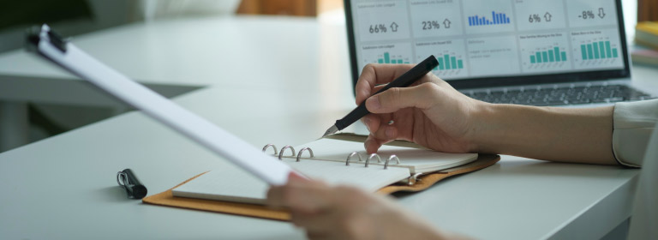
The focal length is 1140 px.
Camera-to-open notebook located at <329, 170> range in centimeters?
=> 101.9 centimetres
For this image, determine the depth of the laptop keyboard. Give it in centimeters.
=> 131.7 centimetres
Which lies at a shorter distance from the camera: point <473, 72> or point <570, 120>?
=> Point <570, 120>
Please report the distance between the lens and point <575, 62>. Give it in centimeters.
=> 136.2 centimetres
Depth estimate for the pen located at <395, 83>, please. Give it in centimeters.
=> 111.7 centimetres
